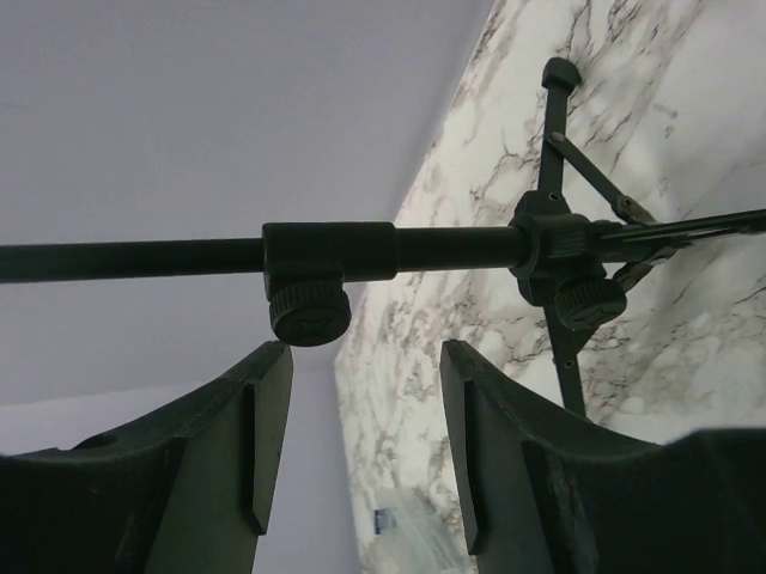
1. Is the tripod stand seen at column 554, row 250 sitting left or right of the fingertips? Answer in JSON.
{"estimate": "right"}
2. Measured only along the gripper's pointing direction, how far away from the fingertips is the tripod stand seen at column 554, row 250? Report lengths in inches. Answer in JSON.
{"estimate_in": 1}
